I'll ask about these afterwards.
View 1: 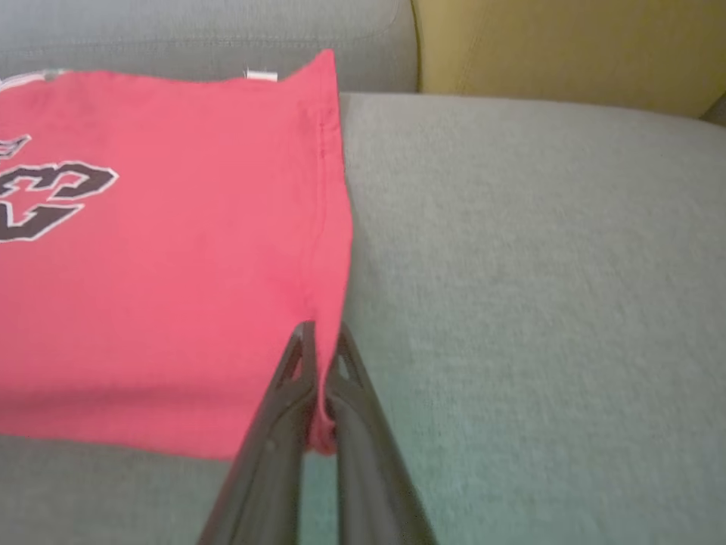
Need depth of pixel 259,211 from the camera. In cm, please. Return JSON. {"answer_cm": 21.2}
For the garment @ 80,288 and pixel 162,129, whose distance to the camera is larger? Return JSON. {"answer": "pixel 162,129"}
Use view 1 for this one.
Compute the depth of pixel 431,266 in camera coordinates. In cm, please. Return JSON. {"answer_cm": 20.7}
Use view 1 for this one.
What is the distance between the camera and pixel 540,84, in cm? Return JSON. {"answer_cm": 39.9}
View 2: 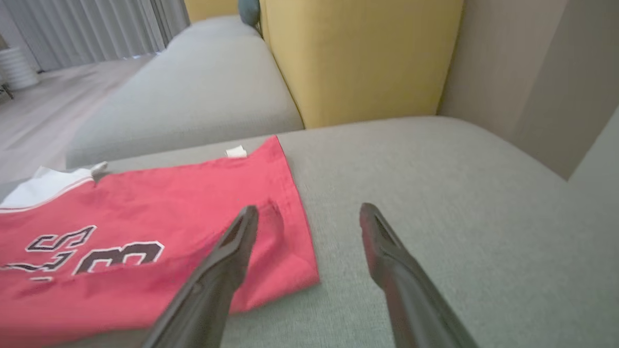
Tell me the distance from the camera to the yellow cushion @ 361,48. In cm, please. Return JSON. {"answer_cm": 48.5}
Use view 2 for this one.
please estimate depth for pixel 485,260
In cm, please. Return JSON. {"answer_cm": 21.6}
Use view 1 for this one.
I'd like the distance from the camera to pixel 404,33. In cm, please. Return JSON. {"answer_cm": 45.3}
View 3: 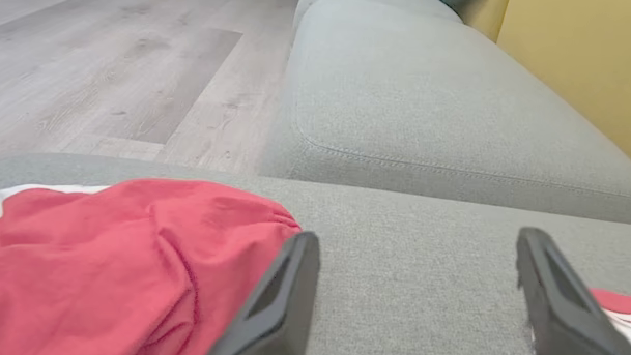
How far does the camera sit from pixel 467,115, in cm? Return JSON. {"answer_cm": 69.6}
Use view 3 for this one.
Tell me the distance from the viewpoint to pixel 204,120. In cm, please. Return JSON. {"answer_cm": 144.4}
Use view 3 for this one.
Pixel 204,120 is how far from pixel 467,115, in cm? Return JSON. {"answer_cm": 90.3}
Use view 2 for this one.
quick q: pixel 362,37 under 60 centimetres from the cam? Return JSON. {"answer": true}
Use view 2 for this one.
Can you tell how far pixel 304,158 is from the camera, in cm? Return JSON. {"answer_cm": 35.6}
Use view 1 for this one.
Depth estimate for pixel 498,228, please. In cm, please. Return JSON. {"answer_cm": 22.8}
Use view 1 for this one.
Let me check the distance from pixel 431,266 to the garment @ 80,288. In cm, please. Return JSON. {"answer_cm": 18.1}
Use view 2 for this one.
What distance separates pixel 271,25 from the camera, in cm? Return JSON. {"answer_cm": 112.6}
